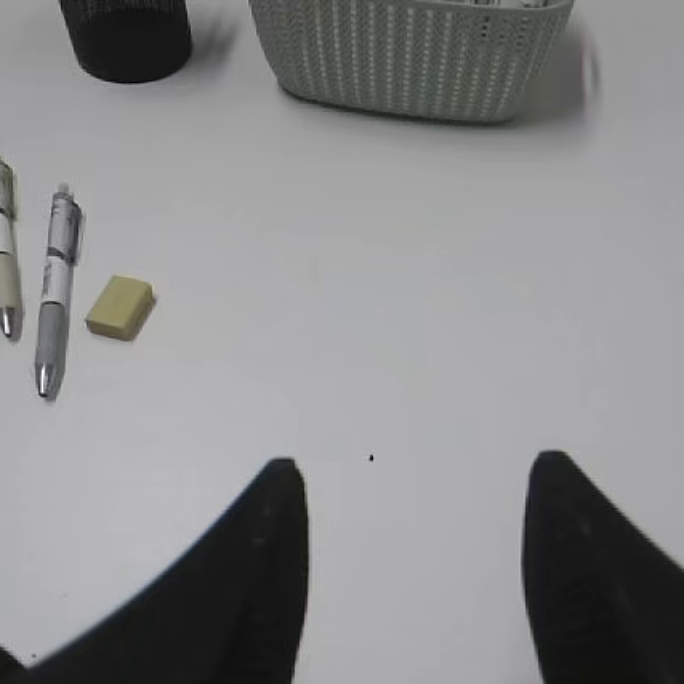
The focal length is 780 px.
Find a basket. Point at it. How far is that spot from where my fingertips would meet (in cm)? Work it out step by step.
Where the fingertips would meet: at (421, 520), depth ≈ 12.1 cm
Basket: at (434, 60), depth ≈ 45.6 cm
Forward = object depth - fingertip depth = 45.6 - 12.1 = 33.5 cm
Right of the fingertips ≈ 0.4 cm
Down from the fingertips ≈ -19.6 cm
Straight-line distance = sqrt(forward^2 + right^2 + down^2) = sqrt(33.5^2 + 0.4^2 + (-19.6)^2) = 38.8 cm
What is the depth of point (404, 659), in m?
0.313
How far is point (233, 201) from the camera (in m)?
0.452
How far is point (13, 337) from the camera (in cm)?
38.7
